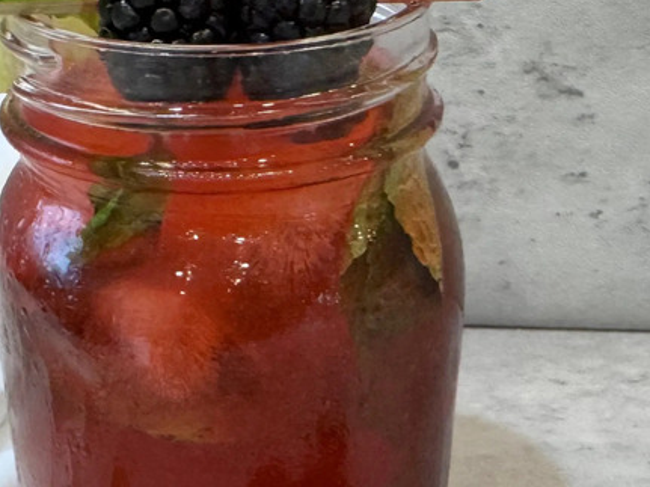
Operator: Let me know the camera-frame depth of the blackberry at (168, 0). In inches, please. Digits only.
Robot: 10.8
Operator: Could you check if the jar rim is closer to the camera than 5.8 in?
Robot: No
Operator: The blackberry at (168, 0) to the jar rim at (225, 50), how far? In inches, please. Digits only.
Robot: 0.5
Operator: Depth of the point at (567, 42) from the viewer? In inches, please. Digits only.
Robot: 16.6
